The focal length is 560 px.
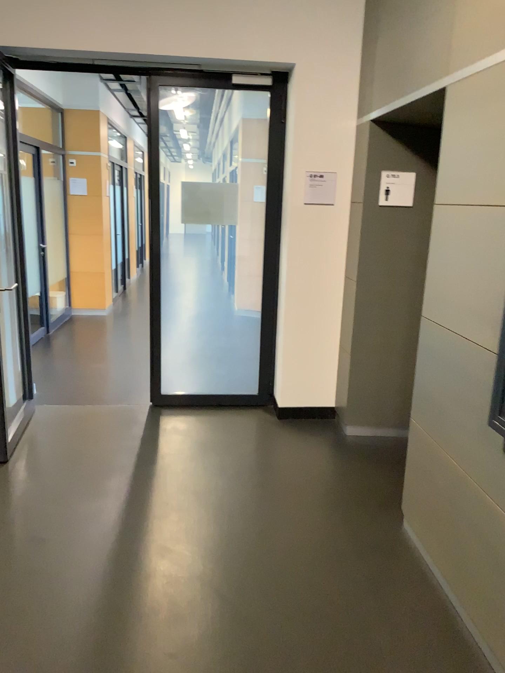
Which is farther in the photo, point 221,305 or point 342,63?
point 221,305

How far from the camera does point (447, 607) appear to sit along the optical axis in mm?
2258

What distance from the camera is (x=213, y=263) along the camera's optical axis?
13.8 ft

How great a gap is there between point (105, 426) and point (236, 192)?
1908 mm

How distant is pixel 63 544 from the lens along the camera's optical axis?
258cm

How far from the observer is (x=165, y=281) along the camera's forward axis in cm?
422

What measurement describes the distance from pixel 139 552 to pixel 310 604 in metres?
0.80

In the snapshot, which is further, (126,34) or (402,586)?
(126,34)

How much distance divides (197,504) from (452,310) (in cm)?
164

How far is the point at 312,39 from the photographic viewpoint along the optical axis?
11.9 feet

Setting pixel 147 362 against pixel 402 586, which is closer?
pixel 402 586

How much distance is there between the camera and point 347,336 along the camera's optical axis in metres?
3.96

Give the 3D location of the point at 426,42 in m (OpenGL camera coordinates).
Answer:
(0.81, 1.33, -2.60)

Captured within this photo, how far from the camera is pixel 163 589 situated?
91.3 inches

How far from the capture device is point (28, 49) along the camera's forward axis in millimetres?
3488

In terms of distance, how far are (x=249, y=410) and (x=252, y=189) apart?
1.66 metres

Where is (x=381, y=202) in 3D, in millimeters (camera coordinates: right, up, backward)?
(822, 801, -3543)

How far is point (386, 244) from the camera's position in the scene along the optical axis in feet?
11.9

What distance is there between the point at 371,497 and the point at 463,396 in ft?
3.68

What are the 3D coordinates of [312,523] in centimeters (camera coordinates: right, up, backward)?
(31, -98, -282)

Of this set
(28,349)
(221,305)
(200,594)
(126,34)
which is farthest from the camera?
(28,349)

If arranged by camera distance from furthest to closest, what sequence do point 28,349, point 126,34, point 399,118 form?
point 28,349 > point 126,34 > point 399,118

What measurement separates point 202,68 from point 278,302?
166 cm
